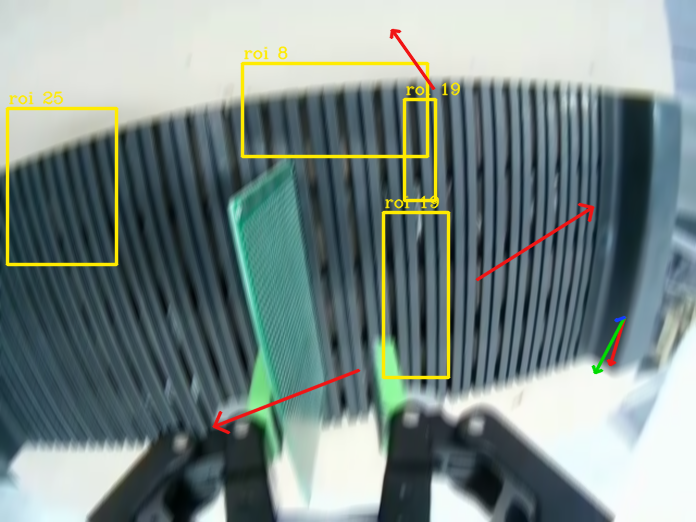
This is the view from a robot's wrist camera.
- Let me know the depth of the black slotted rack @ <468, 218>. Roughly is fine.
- 18cm
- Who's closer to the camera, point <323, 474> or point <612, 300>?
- point <612, 300>
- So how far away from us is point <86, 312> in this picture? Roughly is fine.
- 17cm
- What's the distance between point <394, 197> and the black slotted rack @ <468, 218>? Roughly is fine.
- 4cm
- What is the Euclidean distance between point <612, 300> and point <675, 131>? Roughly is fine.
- 11cm
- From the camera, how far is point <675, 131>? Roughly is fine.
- 15cm
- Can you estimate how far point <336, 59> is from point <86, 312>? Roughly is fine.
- 18cm
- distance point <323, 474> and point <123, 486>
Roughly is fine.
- 20cm
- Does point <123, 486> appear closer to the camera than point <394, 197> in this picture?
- yes
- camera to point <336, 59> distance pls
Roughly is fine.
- 16cm
